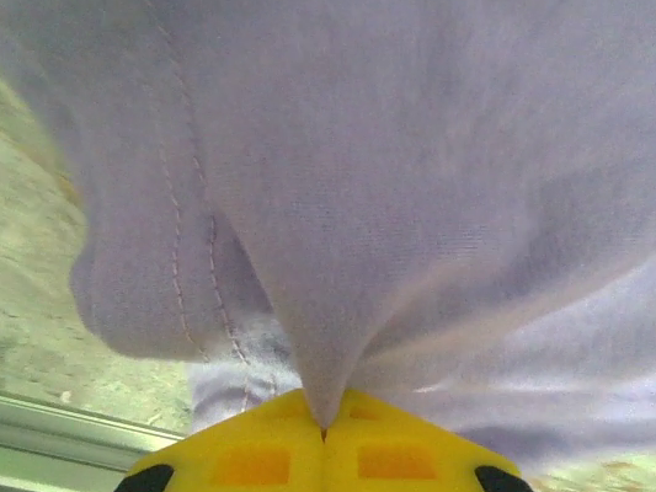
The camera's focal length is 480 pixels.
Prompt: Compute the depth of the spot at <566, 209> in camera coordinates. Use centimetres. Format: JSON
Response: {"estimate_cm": 9.4}

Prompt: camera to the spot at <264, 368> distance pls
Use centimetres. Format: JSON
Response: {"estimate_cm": 10.7}

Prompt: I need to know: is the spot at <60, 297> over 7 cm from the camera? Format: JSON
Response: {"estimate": true}

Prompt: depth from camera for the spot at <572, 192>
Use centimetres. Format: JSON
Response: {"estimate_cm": 9.4}

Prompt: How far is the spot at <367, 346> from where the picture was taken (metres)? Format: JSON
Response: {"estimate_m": 0.101}

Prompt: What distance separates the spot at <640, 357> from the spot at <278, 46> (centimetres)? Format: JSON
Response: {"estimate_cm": 10.2}

